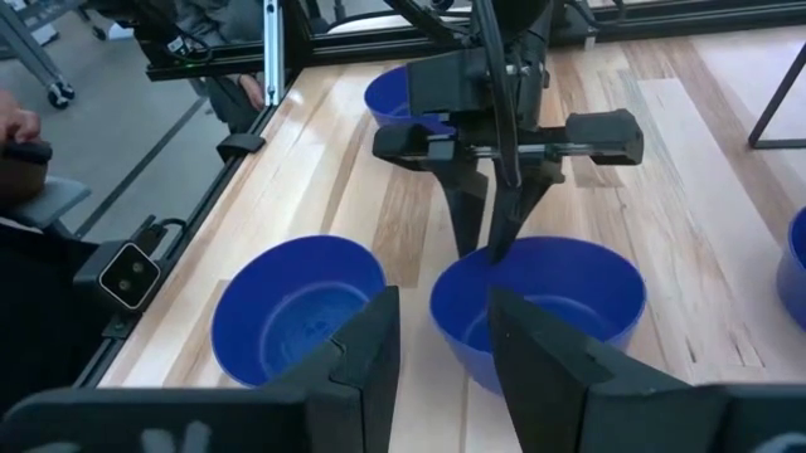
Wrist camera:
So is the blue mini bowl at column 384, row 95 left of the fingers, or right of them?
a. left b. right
a.
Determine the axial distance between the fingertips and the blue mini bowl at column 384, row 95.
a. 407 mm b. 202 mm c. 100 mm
a.
